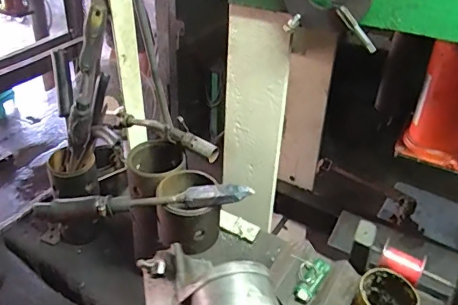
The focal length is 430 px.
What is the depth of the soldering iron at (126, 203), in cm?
55.3
